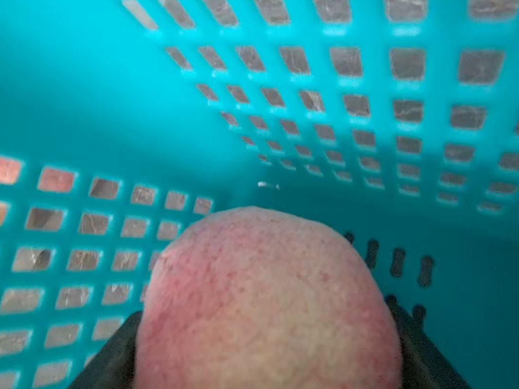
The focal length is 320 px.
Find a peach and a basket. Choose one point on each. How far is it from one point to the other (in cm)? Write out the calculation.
Peach: at (268, 365), depth ~ 7.0 cm
Basket: at (432, 63), depth ~ 7.0 cm
Offset in the image plane ~ 7.0 cm
Depth offset = 7.0 - 7.0 = 0.0 cm
Straight-line distance = sqrt(offset in the image plane**2 + depth offset**2) = sqrt(7.0**2 + 0.0**2) = 7.0 cm
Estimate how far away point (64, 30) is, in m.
0.096
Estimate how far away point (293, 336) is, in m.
0.072
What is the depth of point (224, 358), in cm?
7.0
